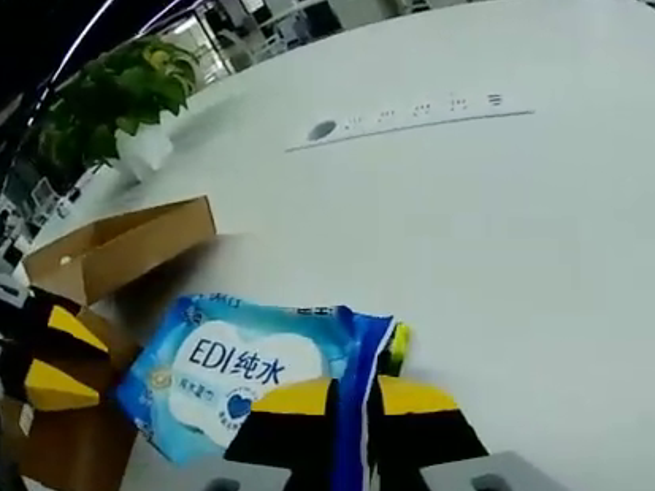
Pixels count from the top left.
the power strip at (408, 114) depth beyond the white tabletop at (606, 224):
18.2 centimeters
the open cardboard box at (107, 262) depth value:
20.8 centimeters
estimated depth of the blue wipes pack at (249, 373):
16.5 centimeters
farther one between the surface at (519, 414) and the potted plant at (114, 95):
the potted plant at (114, 95)
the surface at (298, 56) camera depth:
77.9 centimeters
